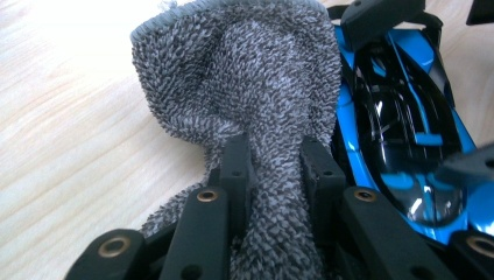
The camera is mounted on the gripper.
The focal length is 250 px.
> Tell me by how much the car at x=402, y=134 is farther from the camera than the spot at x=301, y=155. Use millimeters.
25 millimeters
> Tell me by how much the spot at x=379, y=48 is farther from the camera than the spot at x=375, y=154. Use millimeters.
27 millimeters
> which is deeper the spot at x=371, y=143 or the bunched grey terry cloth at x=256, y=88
the spot at x=371, y=143
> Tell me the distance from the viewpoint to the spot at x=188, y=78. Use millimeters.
94 millimeters
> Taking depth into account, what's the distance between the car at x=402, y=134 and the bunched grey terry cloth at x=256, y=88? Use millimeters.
66 millimeters
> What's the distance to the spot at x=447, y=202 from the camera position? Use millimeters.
100 millimeters
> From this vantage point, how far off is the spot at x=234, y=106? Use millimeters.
93 millimeters
